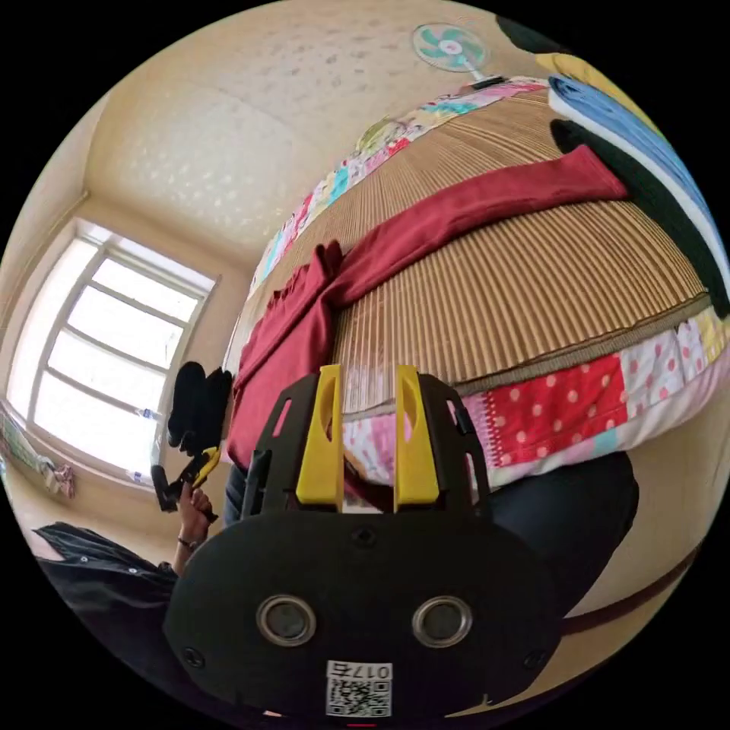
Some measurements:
Prompt: Estimate the real-world distance between point (467, 195) and point (510, 217).
Response: about 7.6 centimeters

Prompt: Is it the case that point (365, 447) lies farther from the camera than point (395, 553)?
Response: yes

Prompt: Tell me how far it is between point (497, 255) and point (543, 379).
Response: about 13.8 centimeters

Prompt: Quick one: point (510, 217) nearer the lens than point (543, 379)?
Response: no

Prompt: Check whether the distance from the camera to point (369, 415) is below 35 centimeters.
Response: yes

Prompt: Which has more distance from the camera: point (497, 255) or point (467, 195)?
Response: point (467, 195)

